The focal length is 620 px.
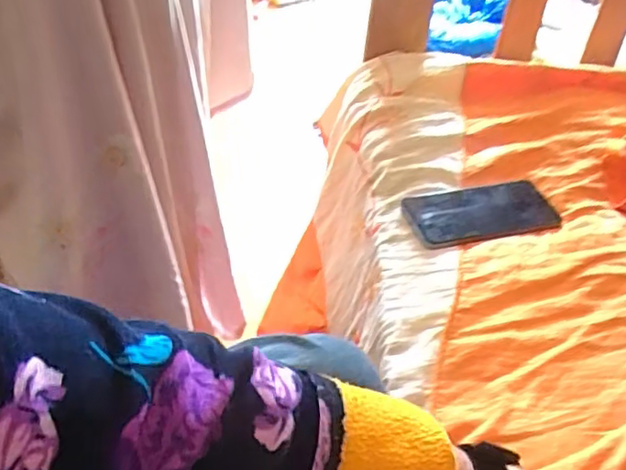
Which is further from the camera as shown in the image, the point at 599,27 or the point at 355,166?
the point at 599,27

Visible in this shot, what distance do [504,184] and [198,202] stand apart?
34.6 centimetres

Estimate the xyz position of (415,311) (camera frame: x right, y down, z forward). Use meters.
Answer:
(0.092, 0.069, 0.556)

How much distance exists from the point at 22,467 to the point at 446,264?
471mm

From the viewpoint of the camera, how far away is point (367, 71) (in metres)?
0.857

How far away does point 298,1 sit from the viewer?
2051 mm

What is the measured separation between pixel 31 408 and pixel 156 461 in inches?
2.15

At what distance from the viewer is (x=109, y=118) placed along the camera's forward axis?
519mm

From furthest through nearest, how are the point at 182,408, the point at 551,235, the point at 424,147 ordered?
1. the point at 424,147
2. the point at 551,235
3. the point at 182,408

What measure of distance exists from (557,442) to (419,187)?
0.317 meters

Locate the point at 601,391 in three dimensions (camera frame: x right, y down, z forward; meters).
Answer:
(0.232, 0.125, 0.496)

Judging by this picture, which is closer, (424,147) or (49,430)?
(49,430)

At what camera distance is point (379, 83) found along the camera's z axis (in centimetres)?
84.0

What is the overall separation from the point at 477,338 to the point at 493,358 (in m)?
0.023

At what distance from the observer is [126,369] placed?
22.6 centimetres

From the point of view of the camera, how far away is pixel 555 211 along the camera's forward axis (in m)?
0.677

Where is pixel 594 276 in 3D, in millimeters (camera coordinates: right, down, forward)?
(272, 40, 596)

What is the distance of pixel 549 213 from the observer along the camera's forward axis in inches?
26.48

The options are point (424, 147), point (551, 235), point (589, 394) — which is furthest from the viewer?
point (424, 147)

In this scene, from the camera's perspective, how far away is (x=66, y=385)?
20.8 cm

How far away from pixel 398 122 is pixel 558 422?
411 millimetres

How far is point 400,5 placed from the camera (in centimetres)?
81.3

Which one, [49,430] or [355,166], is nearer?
[49,430]
